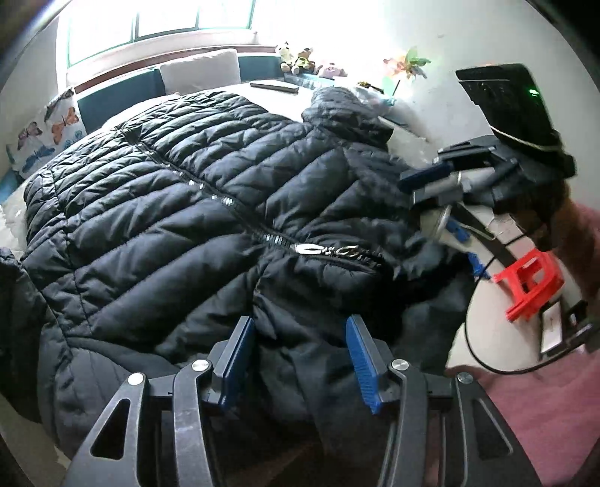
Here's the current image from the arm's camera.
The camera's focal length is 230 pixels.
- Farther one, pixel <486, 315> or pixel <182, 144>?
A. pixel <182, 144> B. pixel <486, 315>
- B. pixel <486, 315>
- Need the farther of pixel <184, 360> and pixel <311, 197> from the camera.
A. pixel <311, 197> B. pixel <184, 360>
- A. pixel <311, 197>
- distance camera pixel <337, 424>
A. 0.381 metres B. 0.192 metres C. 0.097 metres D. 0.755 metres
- C. 0.097 metres
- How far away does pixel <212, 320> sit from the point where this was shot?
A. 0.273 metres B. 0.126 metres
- B. 0.126 metres
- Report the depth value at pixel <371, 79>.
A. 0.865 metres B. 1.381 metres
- B. 1.381 metres
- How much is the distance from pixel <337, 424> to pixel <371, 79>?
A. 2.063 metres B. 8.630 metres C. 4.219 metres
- A. 2.063 metres
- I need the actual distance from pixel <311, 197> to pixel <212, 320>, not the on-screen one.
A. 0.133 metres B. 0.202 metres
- A. 0.133 metres
